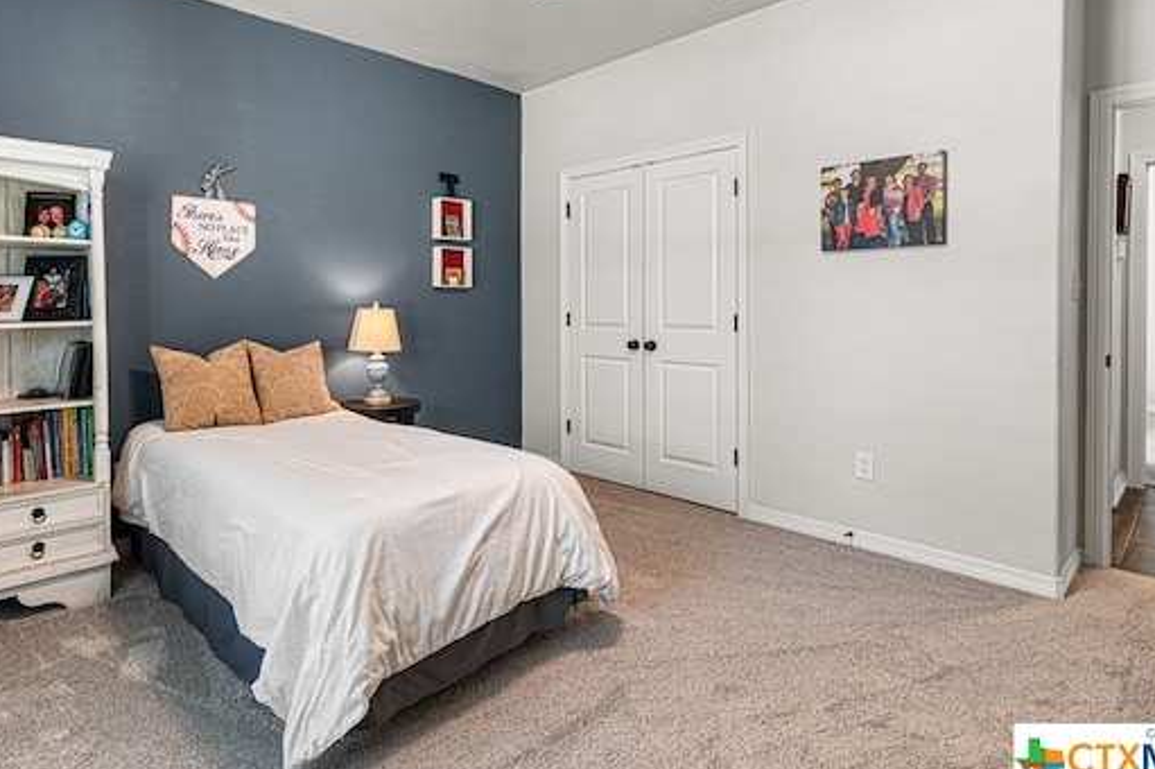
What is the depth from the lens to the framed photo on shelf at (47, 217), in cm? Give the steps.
Edge pixels: (24, 214), (76, 214)
Actual size across the line of sight ≈ 21.2 cm
Apparent size = 76 - 24 = 52 px
Focal length ≈ 680 px
Depth = focal length * actual size / apparent size = 680 * 21.2 / 52 = 277.2 cm
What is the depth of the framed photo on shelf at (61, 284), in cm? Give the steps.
Edge pixels: (23, 274), (88, 274)
Actual size across the line of sight ≈ 26.3 cm
Apparent size = 88 - 23 = 65 px
Depth = focal length * actual size / apparent size = 680 * 26.3 / 65 = 275.1 cm
